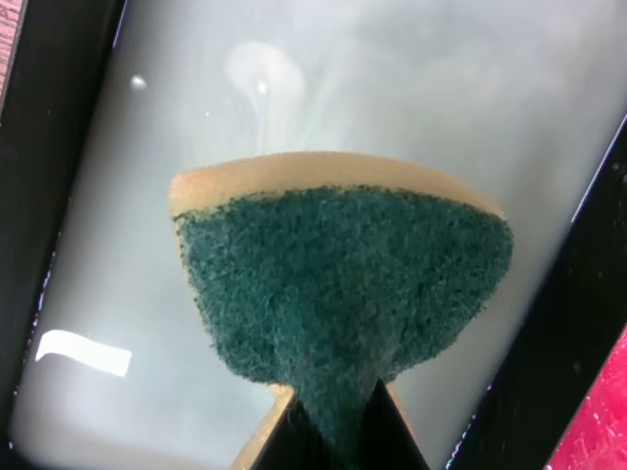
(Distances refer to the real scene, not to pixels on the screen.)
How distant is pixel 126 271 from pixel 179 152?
4.7cm

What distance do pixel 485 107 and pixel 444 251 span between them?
10.2cm

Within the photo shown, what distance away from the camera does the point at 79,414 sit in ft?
0.596

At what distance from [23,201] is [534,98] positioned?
16.6 centimetres

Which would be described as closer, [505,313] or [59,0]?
[59,0]

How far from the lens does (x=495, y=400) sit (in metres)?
0.182

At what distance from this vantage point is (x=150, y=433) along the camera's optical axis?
186 millimetres

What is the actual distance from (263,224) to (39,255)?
11.7 centimetres

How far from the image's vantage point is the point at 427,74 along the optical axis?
6.20 inches

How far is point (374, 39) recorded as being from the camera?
15.4 centimetres

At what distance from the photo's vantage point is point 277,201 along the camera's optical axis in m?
0.070

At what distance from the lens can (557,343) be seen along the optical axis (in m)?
0.162

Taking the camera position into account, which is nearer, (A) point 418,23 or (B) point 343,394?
(B) point 343,394

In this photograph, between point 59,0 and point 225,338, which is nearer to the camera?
point 225,338

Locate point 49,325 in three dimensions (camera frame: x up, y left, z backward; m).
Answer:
(-0.032, 0.094, -0.172)

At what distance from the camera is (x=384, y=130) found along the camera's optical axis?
0.530 ft

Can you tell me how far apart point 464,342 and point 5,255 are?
159 mm

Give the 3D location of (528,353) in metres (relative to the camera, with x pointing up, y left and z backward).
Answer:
(-0.046, -0.083, -0.174)

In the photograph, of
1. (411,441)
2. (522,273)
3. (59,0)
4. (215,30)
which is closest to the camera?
(411,441)

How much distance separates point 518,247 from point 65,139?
0.159 metres

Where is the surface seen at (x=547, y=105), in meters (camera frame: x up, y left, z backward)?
(0.046, -0.083, -0.162)

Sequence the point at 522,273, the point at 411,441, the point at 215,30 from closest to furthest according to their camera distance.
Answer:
the point at 411,441 < the point at 215,30 < the point at 522,273

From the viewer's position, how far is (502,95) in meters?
0.160
